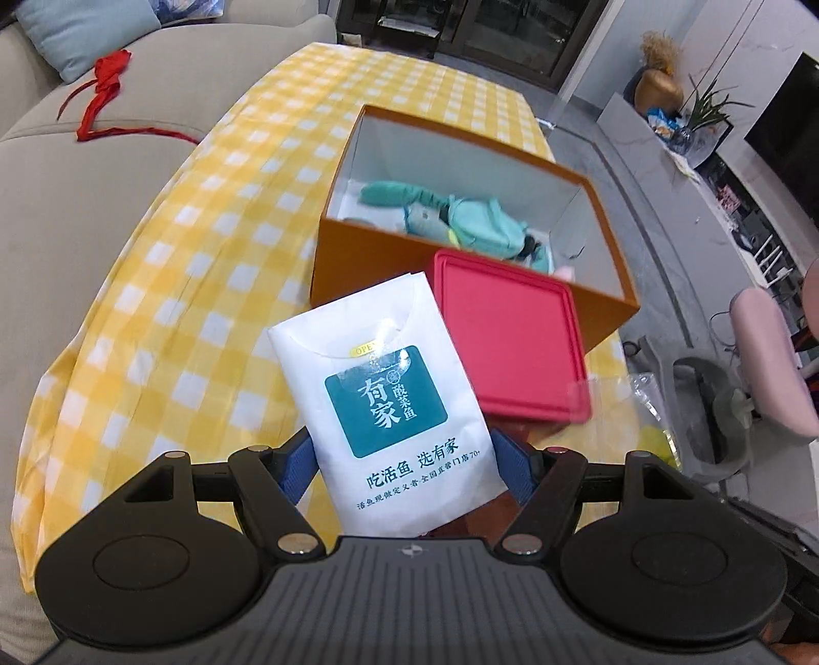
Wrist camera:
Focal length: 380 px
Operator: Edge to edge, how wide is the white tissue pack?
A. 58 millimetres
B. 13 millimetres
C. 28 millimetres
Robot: A
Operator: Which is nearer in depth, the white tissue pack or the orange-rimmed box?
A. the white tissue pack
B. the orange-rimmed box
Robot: A
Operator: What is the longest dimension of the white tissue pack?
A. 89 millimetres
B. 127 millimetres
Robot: A
